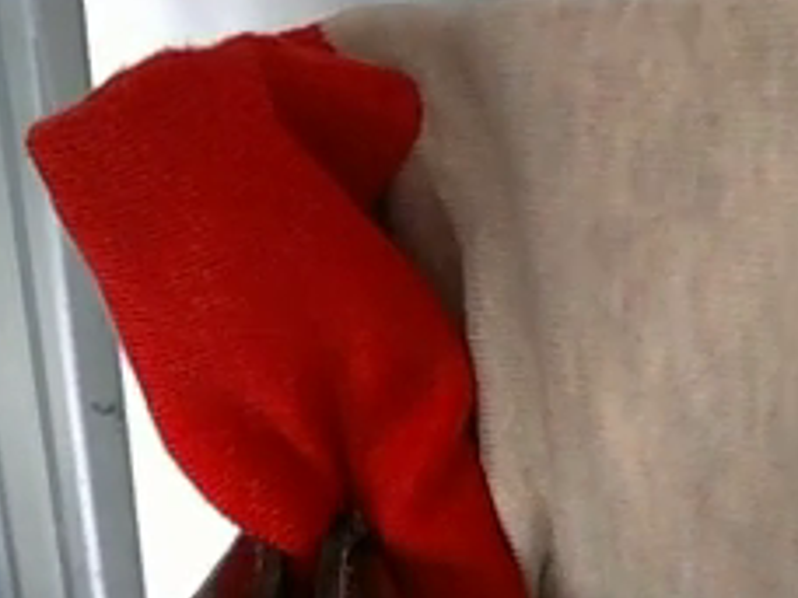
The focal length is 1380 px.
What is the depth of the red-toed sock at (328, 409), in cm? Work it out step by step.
Actual size: about 3.0 cm
Endpoints: (187, 475), (464, 347)
Size in the image = sqrt((464 - 187)^2 + (475 - 347)^2) = 305 px
Depth = focal length * actual size / size in the image = 1380 * 3.0 / 305 = 13.6 cm
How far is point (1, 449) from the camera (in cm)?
29.0
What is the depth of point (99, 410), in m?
0.248
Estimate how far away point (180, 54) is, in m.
0.132
